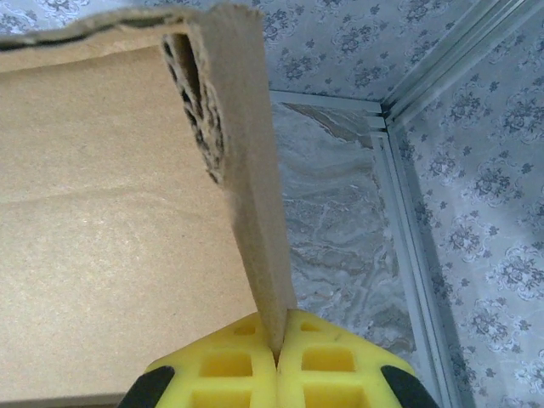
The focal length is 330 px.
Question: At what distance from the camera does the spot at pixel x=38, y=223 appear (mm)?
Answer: Close to 128 mm.

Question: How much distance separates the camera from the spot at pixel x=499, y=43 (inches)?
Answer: Estimated at 16.2 in.

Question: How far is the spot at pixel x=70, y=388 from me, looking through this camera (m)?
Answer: 0.161 m, roughly.

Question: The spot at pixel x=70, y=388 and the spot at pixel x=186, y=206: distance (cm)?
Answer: About 11.8 cm, straight-line.

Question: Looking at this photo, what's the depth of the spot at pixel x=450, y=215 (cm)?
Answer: Estimated at 49.0 cm.

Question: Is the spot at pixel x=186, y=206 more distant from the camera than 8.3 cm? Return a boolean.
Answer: true

